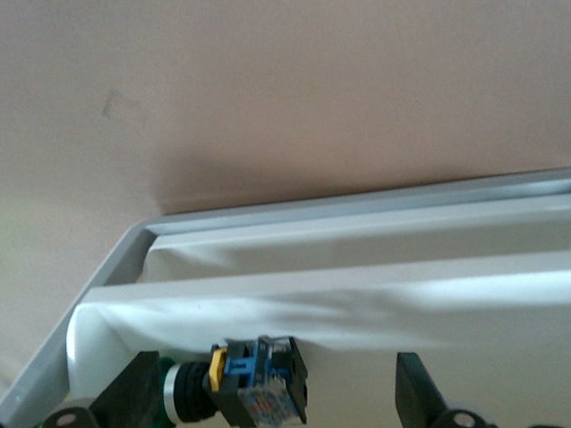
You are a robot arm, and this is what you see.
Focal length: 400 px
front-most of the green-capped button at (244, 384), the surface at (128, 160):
green-capped button at (244, 384)
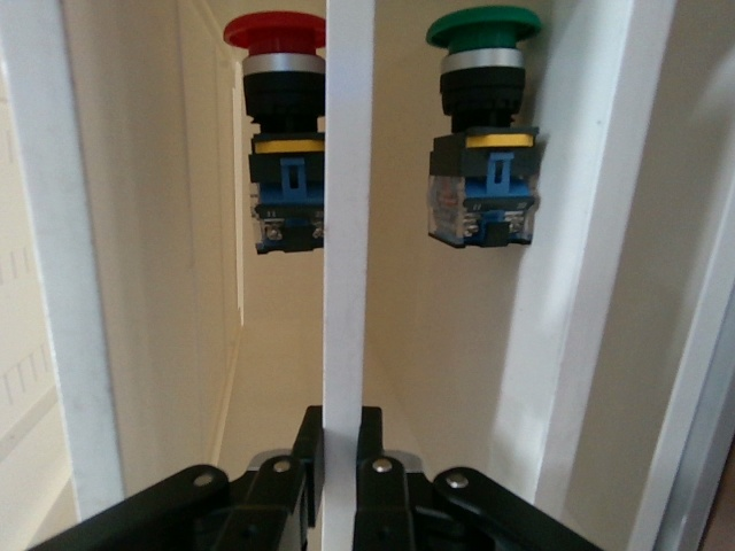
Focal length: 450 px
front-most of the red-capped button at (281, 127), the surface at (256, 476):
surface at (256, 476)
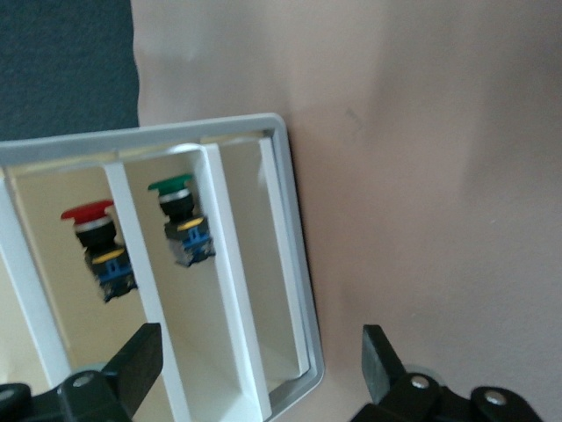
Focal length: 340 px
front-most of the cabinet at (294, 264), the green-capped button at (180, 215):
green-capped button
